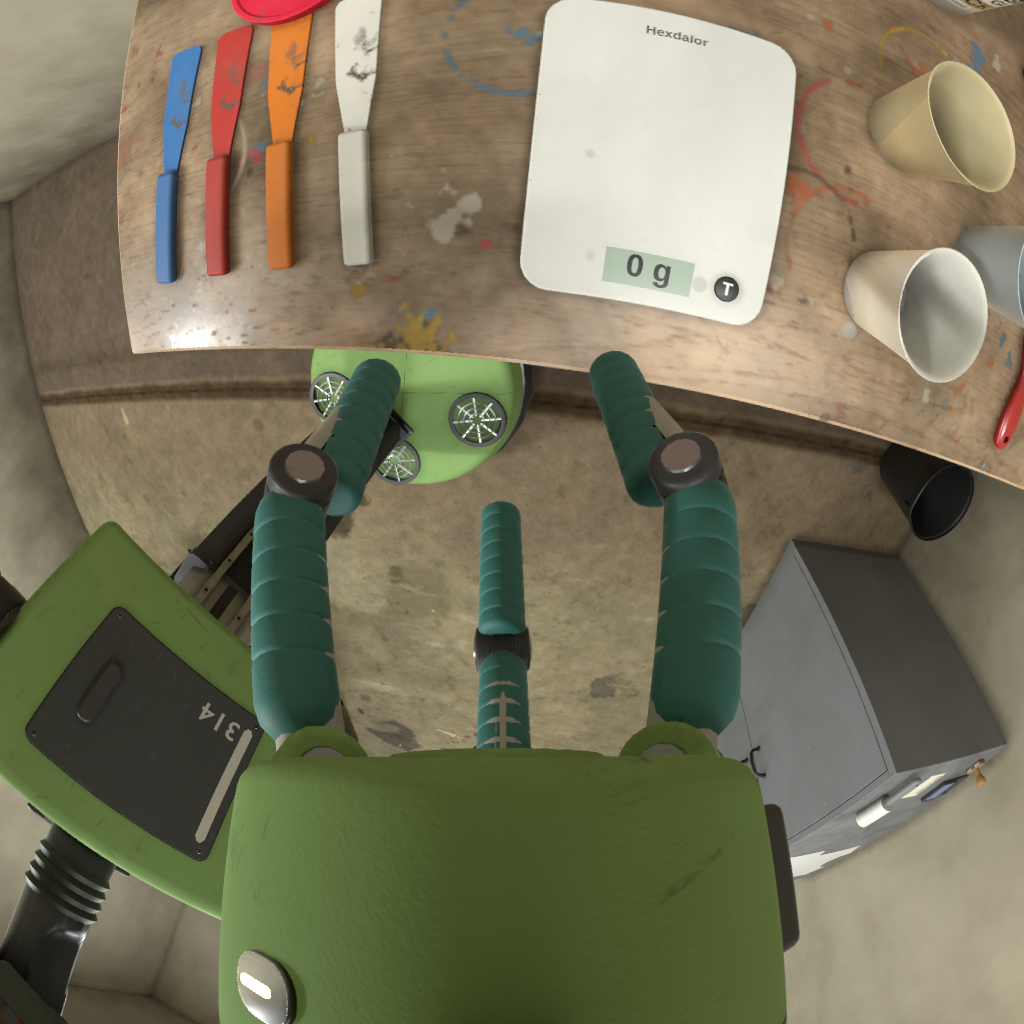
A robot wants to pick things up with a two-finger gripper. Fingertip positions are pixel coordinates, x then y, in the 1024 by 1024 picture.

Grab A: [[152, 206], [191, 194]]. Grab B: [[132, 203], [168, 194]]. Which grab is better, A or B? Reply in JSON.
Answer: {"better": "A", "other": "finger_hits_object"}

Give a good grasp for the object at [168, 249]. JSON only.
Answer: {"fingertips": [[152, 229], [188, 227]]}

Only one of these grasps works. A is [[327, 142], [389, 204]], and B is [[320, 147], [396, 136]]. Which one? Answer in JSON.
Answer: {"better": "B", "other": "slips"}

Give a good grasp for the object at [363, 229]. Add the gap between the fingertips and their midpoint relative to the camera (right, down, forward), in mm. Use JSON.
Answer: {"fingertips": [[331, 169], [384, 160]], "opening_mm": 42, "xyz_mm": [-110, -247, 249]}

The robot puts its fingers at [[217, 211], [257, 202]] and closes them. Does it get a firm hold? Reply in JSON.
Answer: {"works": false, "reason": "misses"}

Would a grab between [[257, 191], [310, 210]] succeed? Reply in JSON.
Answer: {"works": true}

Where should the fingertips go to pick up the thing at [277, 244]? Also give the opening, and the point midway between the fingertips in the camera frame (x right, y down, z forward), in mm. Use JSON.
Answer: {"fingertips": [[261, 205], [306, 196]], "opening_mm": 43, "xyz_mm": [-174, -237, 265]}

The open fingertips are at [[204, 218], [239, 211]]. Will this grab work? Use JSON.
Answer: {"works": true}

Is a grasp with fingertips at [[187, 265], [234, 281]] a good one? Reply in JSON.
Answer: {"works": false, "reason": "slips"}

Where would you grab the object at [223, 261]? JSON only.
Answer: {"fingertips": [[196, 220], [247, 221]]}

